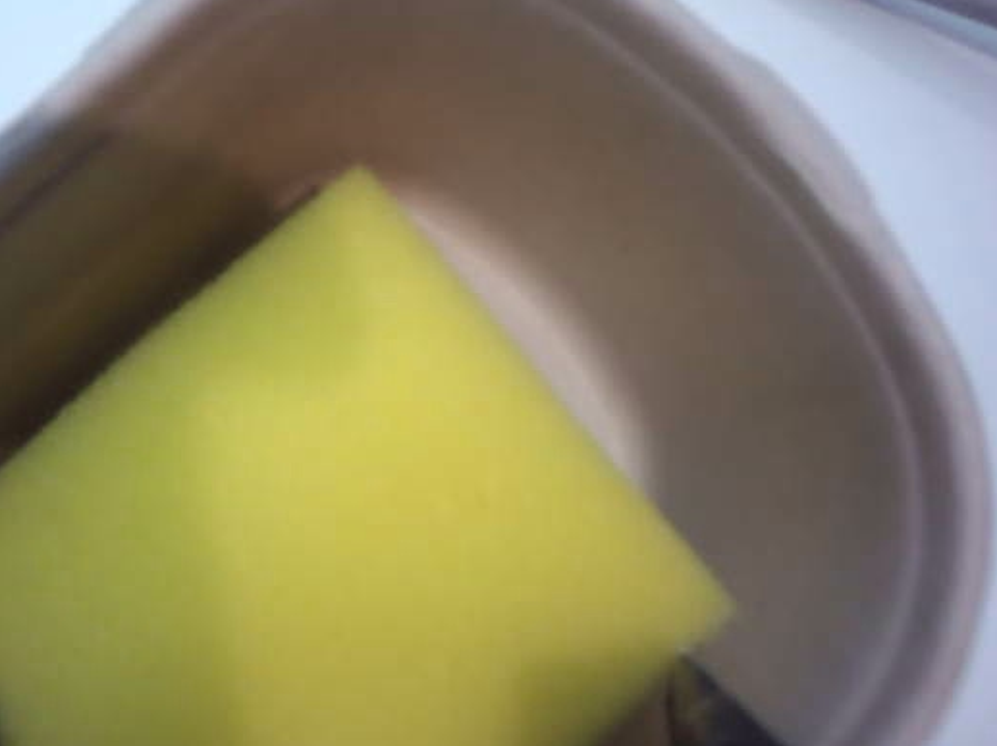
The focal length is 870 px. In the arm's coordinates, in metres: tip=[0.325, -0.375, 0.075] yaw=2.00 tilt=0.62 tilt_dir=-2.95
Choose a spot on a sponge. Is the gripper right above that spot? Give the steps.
Sponge: at (280, 565)
Where the gripper would land: (325, 697)
Offset right in the picture ~ -0.006 m
Offset up in the picture ~ 0.015 m
Picture right, in the arm's axes = (cos(yaw), sin(yaw)) = (cos(2.00), sin(2.00)) = (-0.416, 0.909)
Picture up, in the arm's axes = (-sin(yaw), cos(yaw)) = (-0.909, -0.416)
Move = offset right * picture right + offset up * picture up = -0.006 * (-0.416, 0.909) + 0.015 * (-0.909, -0.416) = (-0.011, -0.012) m
Target = tip + move = (0.325, -0.375) + (-0.011, -0.012) = (0.314, -0.387) m
Length of the move = sqrt((-0.011)**2 + (-0.012)**2) = 0.016 m
Lined up (within 0.02 m)? 0.016 < 0.02, so yes
